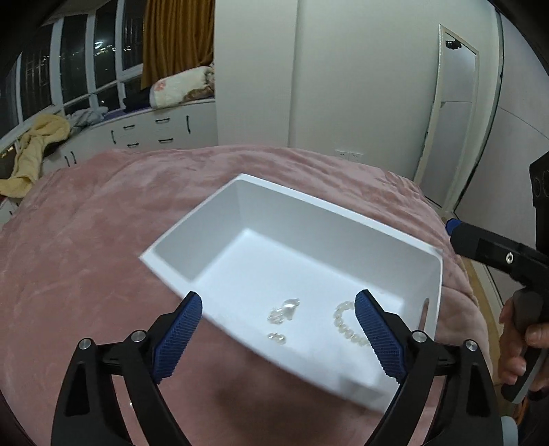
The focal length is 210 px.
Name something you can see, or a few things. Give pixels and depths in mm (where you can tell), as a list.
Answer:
- pearl bracelet [342, 326]
- pearl earring [277, 338]
- white rectangular tray [192, 225]: 244 mm

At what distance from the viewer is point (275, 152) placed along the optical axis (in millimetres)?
527

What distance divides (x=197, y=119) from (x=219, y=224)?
1304mm

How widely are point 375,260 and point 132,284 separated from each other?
344 millimetres

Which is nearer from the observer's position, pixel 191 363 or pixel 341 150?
pixel 191 363

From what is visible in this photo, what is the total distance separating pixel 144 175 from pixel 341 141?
1048 mm

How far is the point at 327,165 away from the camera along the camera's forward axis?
0.488 meters

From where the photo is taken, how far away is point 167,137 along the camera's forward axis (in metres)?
1.313

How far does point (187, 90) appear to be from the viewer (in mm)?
1051

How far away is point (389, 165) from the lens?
3.812 feet

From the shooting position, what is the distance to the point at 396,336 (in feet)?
0.227

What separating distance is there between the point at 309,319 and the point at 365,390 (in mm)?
139

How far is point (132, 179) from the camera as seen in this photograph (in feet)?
1.478

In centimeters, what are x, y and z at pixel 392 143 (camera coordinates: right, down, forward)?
(70.3, -56.3, 105.7)

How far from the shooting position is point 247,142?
1.029 m

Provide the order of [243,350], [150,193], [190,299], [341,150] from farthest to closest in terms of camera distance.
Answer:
[341,150]
[150,193]
[243,350]
[190,299]

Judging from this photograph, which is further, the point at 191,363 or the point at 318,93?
the point at 318,93

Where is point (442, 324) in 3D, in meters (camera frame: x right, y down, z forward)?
(0.229, 0.122, 0.205)
